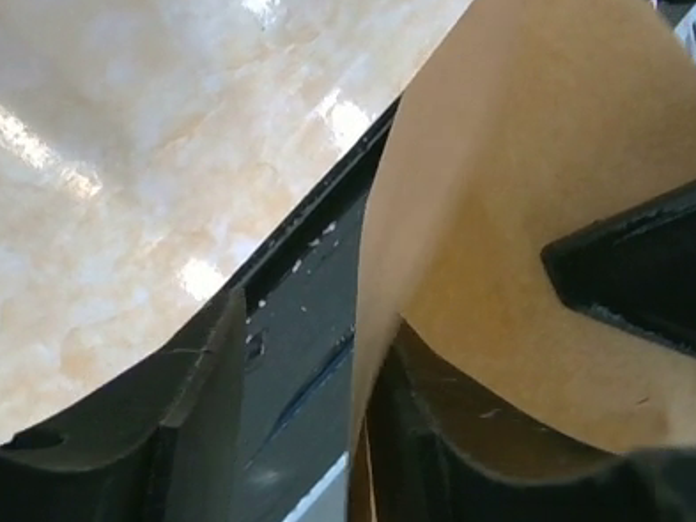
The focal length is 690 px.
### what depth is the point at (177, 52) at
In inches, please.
9 in or so.

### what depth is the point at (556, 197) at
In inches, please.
5 in or so.

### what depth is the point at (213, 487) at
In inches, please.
4 in or so.

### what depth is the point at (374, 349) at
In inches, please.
4 in or so.

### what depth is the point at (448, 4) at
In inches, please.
12 in or so.

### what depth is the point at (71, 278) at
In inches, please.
10 in or so.

